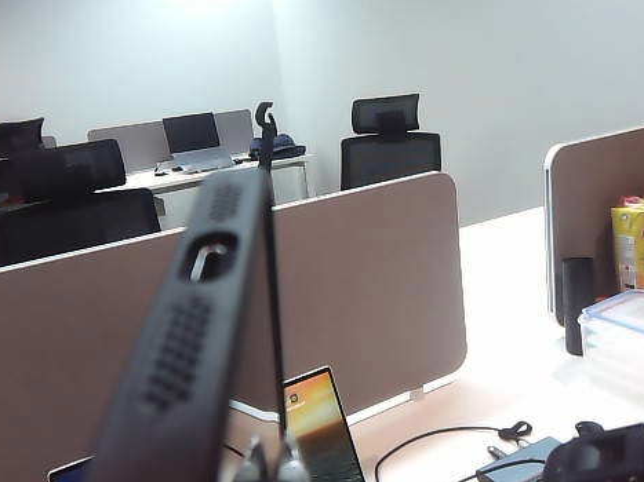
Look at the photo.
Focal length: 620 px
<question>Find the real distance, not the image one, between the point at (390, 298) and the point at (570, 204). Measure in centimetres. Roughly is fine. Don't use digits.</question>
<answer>Thirty-seven centimetres</answer>
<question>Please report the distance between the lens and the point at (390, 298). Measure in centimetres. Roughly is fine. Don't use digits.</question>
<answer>Ninety-two centimetres</answer>
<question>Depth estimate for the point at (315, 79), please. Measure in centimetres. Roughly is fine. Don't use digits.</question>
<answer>Four hundred fifty-nine centimetres</answer>
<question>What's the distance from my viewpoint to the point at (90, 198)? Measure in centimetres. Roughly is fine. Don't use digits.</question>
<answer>One hundred ninety-nine centimetres</answer>
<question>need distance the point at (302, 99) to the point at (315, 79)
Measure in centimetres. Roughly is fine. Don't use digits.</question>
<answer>Twenty-nine centimetres</answer>
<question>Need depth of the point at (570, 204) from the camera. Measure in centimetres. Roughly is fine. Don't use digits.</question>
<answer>One hundred six centimetres</answer>
